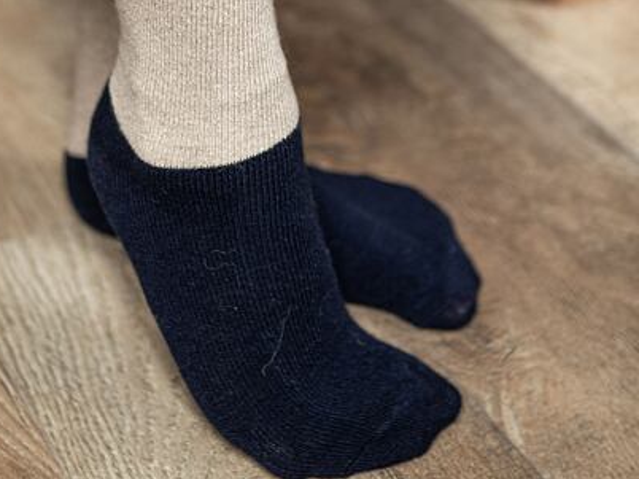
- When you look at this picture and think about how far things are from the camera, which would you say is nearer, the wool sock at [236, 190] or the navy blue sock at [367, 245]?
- the wool sock
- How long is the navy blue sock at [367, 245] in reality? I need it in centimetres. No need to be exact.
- 27 centimeters
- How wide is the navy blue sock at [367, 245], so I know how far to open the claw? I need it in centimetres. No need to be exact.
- 8 centimeters
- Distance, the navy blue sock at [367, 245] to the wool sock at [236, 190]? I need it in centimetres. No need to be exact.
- 19 centimeters
